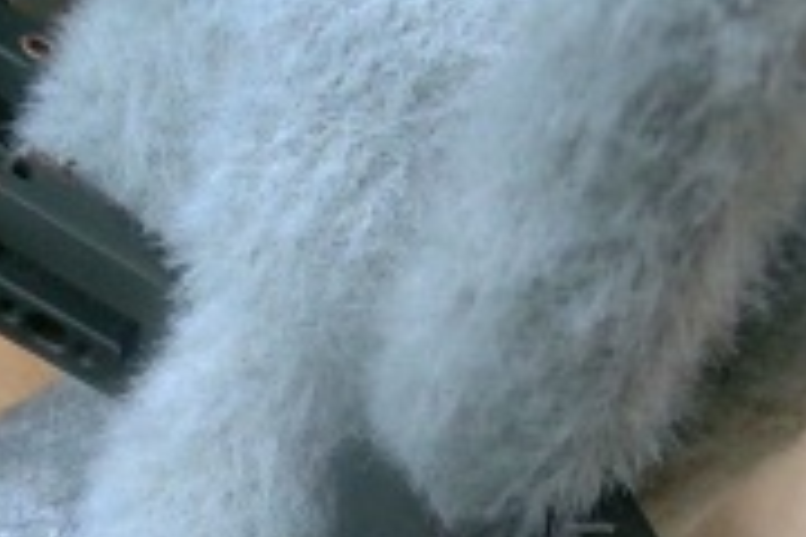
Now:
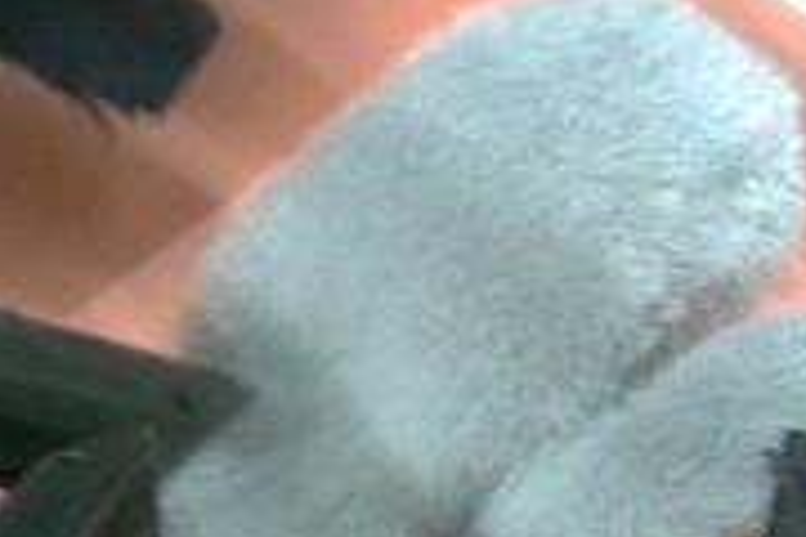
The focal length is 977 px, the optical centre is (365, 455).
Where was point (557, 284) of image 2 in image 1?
out of view
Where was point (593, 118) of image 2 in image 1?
out of view
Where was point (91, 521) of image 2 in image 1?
on the gripper
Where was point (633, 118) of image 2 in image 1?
out of view
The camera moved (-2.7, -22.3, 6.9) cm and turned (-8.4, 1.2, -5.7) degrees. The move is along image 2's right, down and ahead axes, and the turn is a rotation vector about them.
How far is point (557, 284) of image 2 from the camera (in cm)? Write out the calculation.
Same point in image 1: out of view, so can't triangulate
Depth by eye ≈ 16.8 cm
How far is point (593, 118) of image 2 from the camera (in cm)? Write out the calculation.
Same point in image 1: out of view, so can't triangulate
Depth by eye ≈ 17.8 cm
